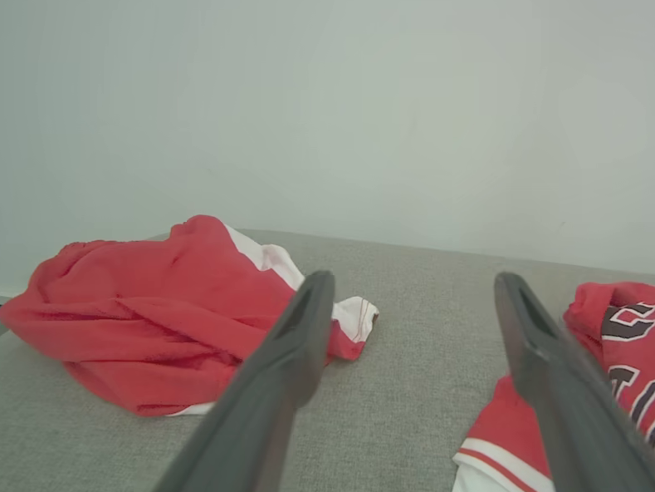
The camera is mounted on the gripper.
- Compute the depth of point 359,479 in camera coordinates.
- 21.3 centimetres
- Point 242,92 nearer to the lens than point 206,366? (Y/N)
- N
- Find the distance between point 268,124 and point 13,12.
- 39.8 centimetres
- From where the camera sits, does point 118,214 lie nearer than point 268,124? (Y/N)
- N
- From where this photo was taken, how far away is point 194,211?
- 72.7 centimetres
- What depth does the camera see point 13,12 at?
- 66.2 centimetres
